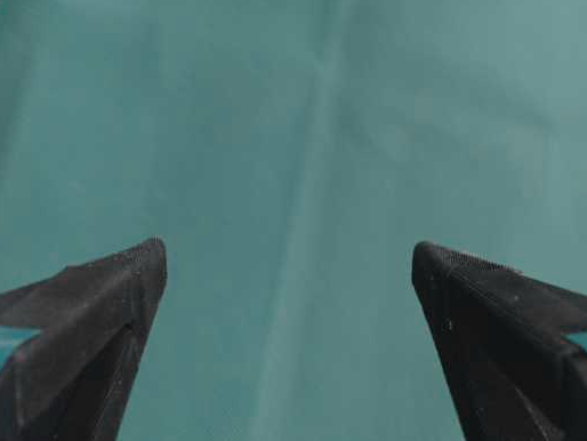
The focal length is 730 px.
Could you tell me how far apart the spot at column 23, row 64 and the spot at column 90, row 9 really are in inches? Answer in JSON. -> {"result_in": 1.3}
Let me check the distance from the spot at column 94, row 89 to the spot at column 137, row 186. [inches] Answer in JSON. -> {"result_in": 1.6}
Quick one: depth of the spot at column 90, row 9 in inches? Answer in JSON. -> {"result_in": 11.1}
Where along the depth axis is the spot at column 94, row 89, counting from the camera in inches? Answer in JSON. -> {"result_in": 10.9}
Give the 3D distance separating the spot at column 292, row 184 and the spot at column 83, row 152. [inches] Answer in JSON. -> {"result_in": 3.2}
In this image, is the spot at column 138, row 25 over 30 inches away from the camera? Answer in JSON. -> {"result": false}
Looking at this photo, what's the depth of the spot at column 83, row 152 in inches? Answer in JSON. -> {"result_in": 10.7}
